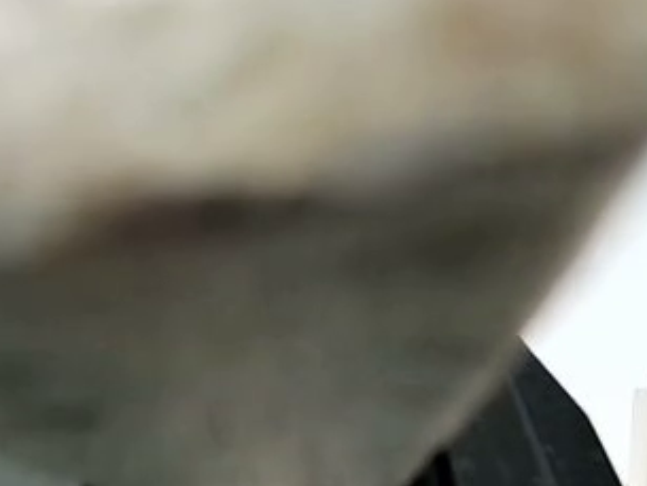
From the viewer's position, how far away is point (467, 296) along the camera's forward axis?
0.045 metres

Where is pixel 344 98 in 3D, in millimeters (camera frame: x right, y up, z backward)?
(1, 8, -36)

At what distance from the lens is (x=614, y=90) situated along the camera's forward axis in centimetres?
3.9

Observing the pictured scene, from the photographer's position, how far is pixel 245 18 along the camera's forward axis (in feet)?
0.118

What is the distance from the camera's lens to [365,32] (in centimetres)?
3.6

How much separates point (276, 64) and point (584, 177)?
0.020 meters

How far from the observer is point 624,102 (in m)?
0.039

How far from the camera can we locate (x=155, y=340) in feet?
0.141

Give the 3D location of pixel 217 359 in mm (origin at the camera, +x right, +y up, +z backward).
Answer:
(-8, -8, -45)

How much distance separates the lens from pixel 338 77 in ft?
0.117

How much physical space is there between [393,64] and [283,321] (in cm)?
1.8

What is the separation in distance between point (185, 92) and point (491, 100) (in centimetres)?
1.7

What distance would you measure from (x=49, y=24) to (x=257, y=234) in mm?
18

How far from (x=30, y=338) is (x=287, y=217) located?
19mm

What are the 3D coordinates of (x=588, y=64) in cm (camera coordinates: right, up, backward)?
(1.5, 1.0, -3.8)

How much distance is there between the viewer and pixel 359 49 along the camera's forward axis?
3.6 cm

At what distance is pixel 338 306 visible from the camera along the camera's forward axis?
4.3 cm
